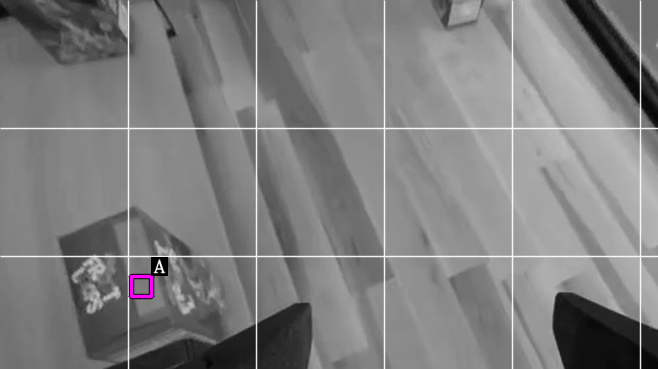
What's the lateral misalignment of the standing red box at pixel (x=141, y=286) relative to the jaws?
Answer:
Left: 0.140 meters.
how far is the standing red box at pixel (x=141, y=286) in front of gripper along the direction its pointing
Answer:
Around 0.099 meters.
